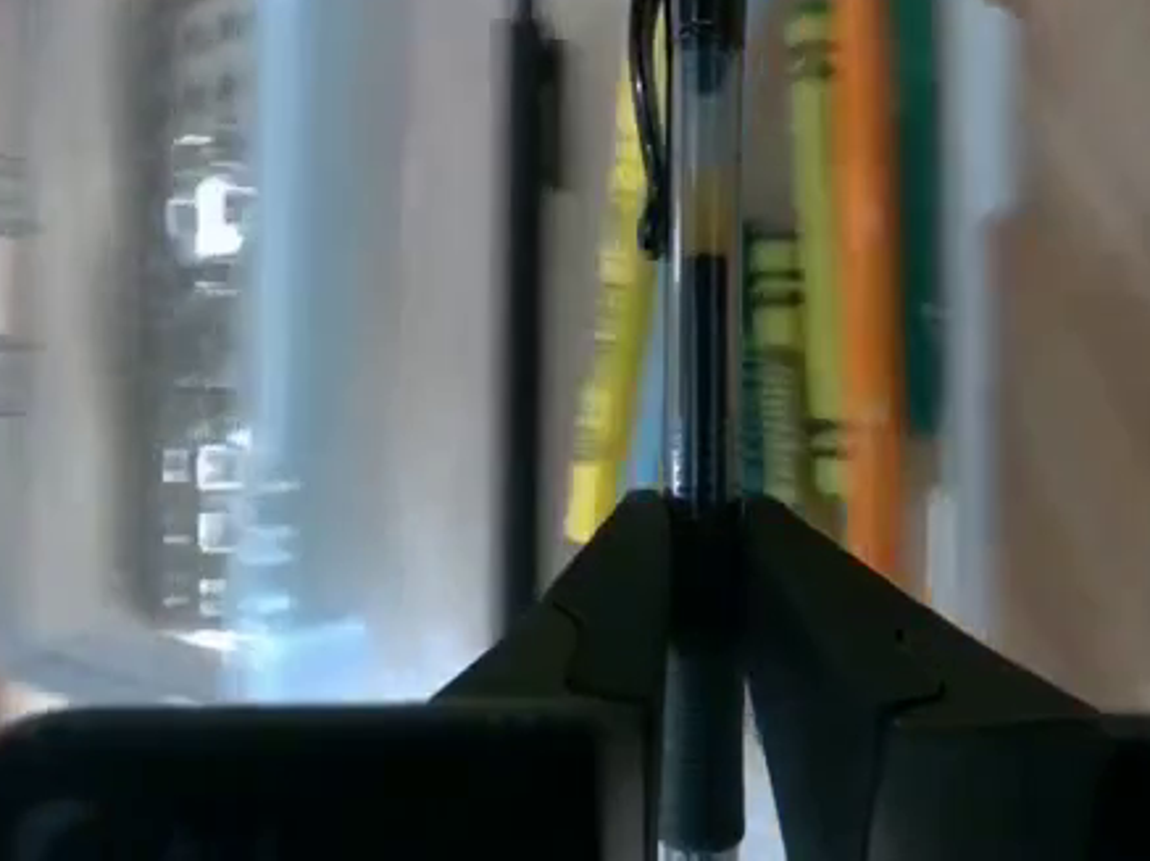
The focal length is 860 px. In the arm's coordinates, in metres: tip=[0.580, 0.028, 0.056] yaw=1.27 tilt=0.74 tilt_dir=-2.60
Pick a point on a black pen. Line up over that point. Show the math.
Black pen: pixel (525, 309)
Spot straight below the gripper: (821, 537)
Offset right in the image ≈ -0.057 m
Offset up in the image ≈ 0.043 m
Image right, in the arm's axes = (cos(yaw), sin(yaw)) = (cos(1.27), sin(1.27)) = (0.296, 0.955)
Image up, in the arm's axes = (-sin(yaw), cos(yaw)) = (-0.955, 0.296)
Move = offset right · image right + offset up · image up = -0.057 · (0.296, 0.955) + 0.043 · (-0.955, 0.296) = (-0.058, -0.042) m
Target = tip + move = (0.580, 0.028) + (-0.058, -0.042) = (0.522, -0.014) m
Distance to move = √((-0.058)² + (-0.042)²) = 0.072 m
Lined up before the move (within 0.02 m)? 0.072 ≥ 0.02, so no
